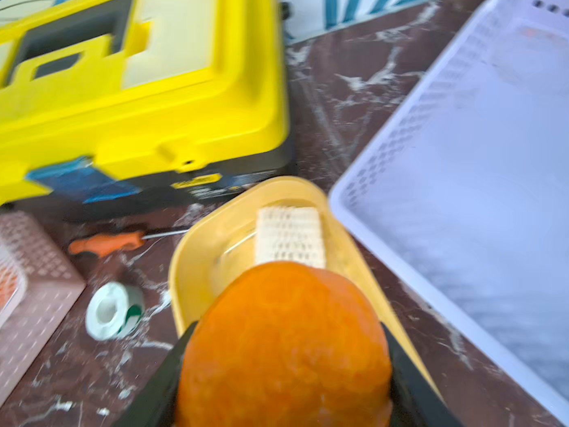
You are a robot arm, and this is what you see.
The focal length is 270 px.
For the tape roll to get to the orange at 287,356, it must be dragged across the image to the right.
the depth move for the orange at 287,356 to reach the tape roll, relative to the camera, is farther
